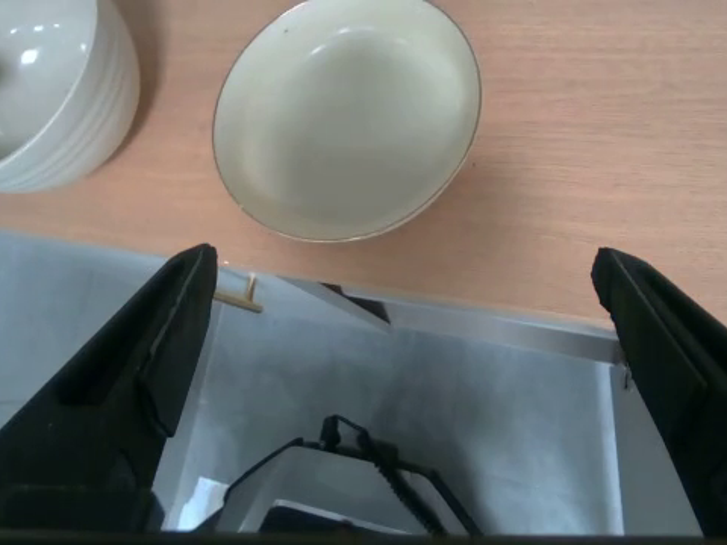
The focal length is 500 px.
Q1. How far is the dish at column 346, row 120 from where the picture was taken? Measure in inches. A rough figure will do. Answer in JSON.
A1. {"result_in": 10}

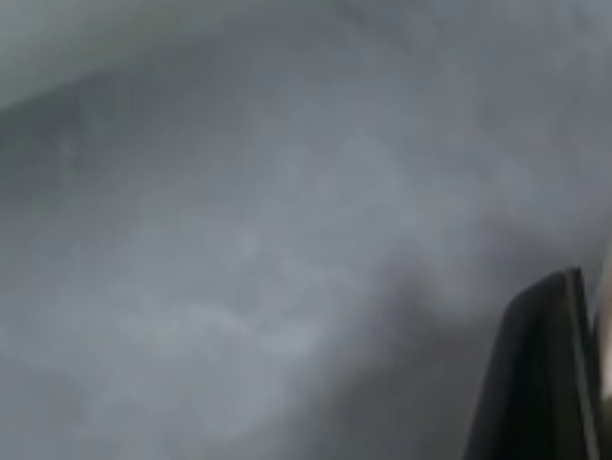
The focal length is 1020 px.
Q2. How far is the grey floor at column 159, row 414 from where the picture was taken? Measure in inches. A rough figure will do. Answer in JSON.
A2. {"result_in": 27}

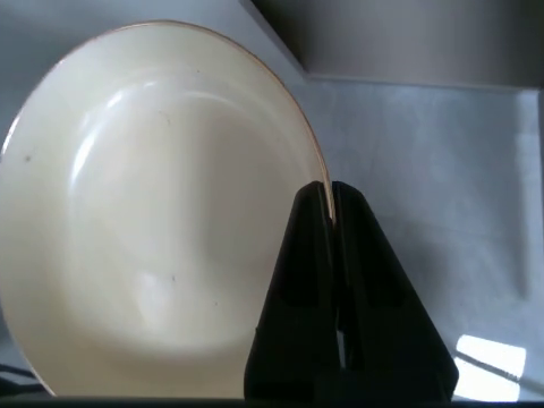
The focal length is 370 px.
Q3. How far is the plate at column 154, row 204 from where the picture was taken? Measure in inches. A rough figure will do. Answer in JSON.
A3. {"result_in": 6}

